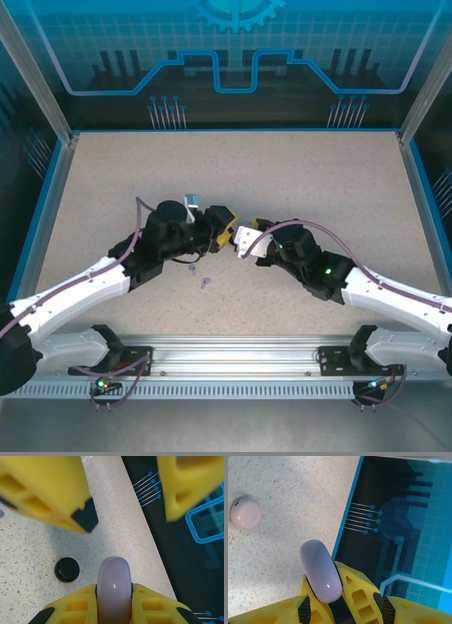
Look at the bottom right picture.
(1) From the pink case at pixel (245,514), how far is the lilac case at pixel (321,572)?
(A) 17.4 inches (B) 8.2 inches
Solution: (B)
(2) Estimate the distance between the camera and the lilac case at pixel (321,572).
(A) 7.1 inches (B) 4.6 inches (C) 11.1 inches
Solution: (B)
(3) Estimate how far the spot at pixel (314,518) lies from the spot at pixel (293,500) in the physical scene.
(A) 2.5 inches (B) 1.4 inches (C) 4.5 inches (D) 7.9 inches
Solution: (C)
